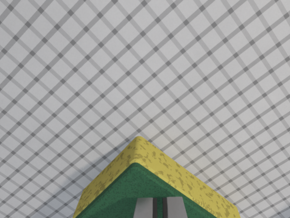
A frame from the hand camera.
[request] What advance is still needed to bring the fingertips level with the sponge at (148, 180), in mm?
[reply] 6 millimeters.
